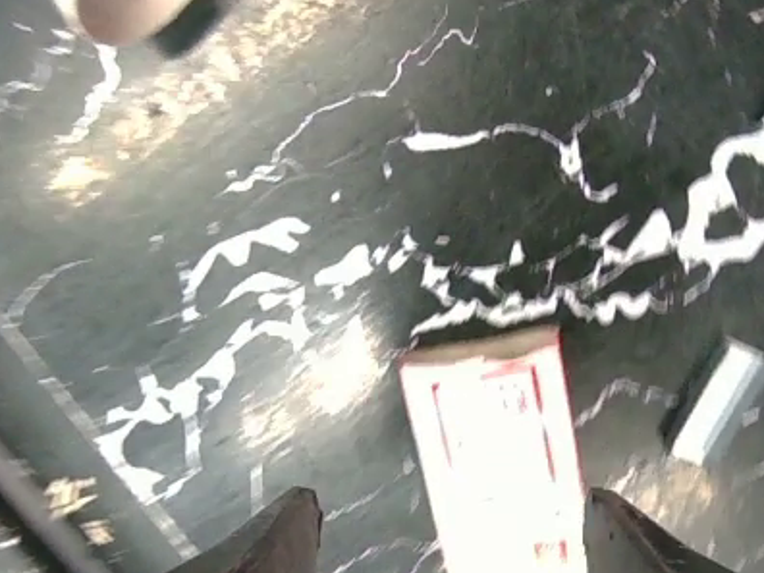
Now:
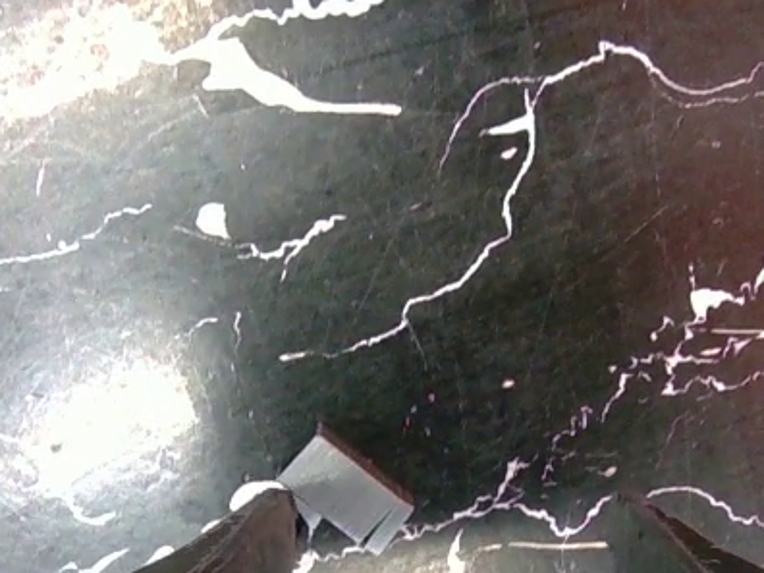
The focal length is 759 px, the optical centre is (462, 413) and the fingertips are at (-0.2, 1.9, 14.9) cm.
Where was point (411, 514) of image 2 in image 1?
out of view
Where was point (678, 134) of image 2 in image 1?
out of view
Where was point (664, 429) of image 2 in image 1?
out of view
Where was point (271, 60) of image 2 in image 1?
out of view
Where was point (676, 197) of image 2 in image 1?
out of view
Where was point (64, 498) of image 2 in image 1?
[576, 178]
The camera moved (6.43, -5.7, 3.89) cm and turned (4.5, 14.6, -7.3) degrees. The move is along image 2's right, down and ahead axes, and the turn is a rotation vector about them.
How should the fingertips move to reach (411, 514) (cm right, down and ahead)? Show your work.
Match in image 1: out of view, so can't triangulate
Depth: about 15.8 cm
Right of the camera = (x - centre x) * depth / focal length = (411 - 462) * 15.8 / 759 = -1.1 cm
Down from the camera = (y - centre y) * depth / focal length = (514 - 413) * 15.8 / 759 = 2.1 cm
From the fingertips = (right, down, depth) - fingertips = (-1.1, 2.1, 15.8) - (-0.2, 1.9, 14.9) = (-0.9, 0.2, 0.9) cm
Would closing now pinch that exact spot? yes
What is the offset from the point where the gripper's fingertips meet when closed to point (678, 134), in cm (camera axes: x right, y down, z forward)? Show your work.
Match in image 1: out of view, so can't triangulate
Depth: about 14.5 cm
Right of the camera = (x - centre x) * depth / focal length = (678 - 462) * 14.5 / 759 = 4.1 cm
Down from the camera = (y - centre y) * depth / focal length = (134 - 413) * 14.5 / 759 = -5.3 cm
From the fingertips = (right, down, depth) - fingertips = (4.1, -5.3, 14.5) - (-0.2, 1.9, 14.9) = (4.3, -7.2, -0.4) cm
Would closing now pinch that exact spot? no
